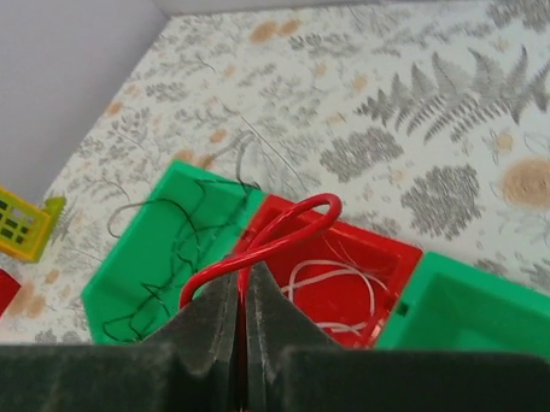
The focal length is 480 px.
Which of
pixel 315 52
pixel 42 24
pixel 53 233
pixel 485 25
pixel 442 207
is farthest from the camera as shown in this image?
pixel 42 24

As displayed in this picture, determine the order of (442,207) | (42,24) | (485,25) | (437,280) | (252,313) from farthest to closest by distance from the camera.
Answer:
(42,24), (485,25), (442,207), (437,280), (252,313)

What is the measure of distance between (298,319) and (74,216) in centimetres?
57.5

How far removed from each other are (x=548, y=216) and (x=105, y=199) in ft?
1.559

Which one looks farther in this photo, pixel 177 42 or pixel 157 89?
pixel 177 42

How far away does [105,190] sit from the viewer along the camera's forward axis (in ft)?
1.960

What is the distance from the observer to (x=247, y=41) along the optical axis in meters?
0.605

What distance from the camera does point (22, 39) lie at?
642 millimetres

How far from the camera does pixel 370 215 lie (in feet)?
1.248

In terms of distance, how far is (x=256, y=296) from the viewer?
0.105 m

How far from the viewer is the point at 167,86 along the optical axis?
653 mm

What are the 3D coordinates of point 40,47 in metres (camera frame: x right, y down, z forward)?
(-0.340, -0.230, 0.664)

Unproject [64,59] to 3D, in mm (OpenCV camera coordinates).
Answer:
(-316, -220, 691)

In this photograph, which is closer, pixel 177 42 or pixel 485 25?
pixel 485 25

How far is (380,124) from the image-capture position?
1.390ft

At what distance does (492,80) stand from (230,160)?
0.254 m

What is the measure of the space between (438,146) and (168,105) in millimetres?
373

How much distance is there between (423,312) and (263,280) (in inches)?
6.17

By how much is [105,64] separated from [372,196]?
1.767 feet

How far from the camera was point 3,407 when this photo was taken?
3.0cm

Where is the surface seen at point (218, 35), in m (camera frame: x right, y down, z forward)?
(-0.078, -0.236, 0.651)

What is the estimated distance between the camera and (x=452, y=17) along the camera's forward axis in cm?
44.7

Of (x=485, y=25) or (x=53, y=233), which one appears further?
(x=53, y=233)
